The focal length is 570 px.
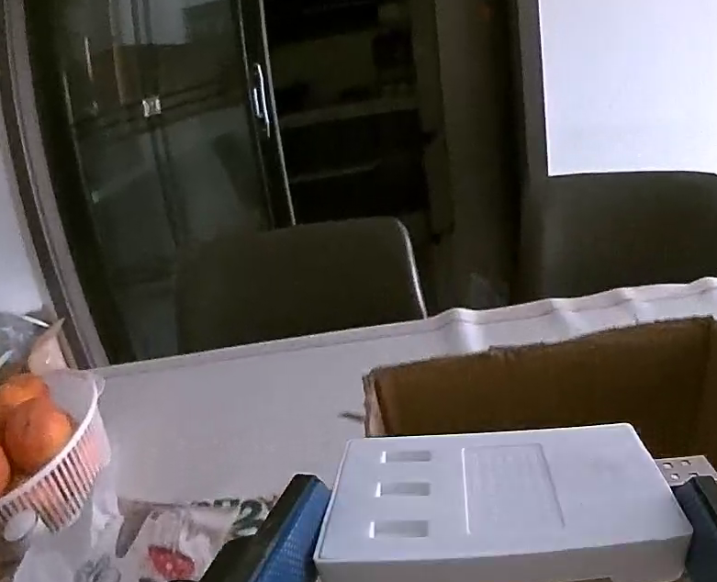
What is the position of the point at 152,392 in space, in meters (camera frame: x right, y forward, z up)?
(-0.267, 0.679, -0.120)

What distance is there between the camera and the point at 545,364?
0.33 m

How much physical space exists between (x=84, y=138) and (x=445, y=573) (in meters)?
1.80

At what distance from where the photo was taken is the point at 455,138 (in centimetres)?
163.9

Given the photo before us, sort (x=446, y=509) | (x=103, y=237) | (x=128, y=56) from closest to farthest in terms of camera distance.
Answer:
(x=446, y=509) < (x=128, y=56) < (x=103, y=237)

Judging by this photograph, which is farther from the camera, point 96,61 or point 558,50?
point 96,61

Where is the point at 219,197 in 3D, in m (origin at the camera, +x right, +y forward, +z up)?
(-0.420, 1.635, 0.275)

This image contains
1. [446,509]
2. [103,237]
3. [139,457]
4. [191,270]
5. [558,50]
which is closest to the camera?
[446,509]

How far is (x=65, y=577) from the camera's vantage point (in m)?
0.31

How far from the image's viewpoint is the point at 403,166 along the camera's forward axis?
1.73 m

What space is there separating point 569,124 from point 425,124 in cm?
45.0

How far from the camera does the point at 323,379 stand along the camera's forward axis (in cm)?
62.7

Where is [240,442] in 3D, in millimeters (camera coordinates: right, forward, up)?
(-124, 550, -149)

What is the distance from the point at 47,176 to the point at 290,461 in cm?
150.1

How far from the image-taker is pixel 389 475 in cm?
11.8

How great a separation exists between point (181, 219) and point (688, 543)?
67.79 inches

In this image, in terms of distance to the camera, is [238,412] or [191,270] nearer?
[238,412]

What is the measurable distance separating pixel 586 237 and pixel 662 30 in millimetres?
862

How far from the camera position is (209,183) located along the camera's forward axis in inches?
63.72

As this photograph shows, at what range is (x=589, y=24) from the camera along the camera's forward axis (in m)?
1.26

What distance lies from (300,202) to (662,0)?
1.24 metres

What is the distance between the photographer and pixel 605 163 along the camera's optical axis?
4.640ft

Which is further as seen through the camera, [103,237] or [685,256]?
[103,237]
